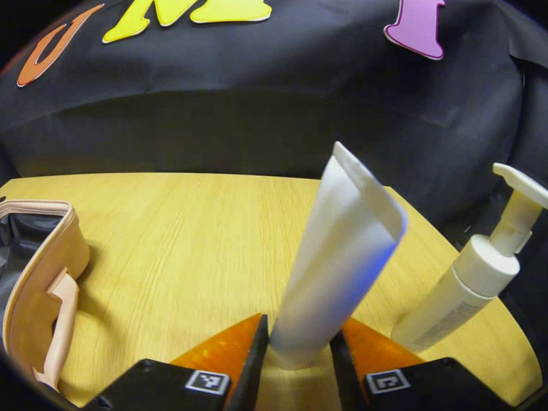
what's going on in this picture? a gripper with orange and black fingers is holding a white tube over a light wooden table, with a pinkish-tan bag on the left, a white pump bottle on the right and colorful letters on a black backdrop behind.
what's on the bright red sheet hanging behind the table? the sheet behind the table is actually black, and it has colorful letters on it.
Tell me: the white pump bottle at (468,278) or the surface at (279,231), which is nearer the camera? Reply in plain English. The white pump bottle at (468,278) is closer to the camera.
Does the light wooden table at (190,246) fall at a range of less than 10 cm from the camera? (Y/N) N.
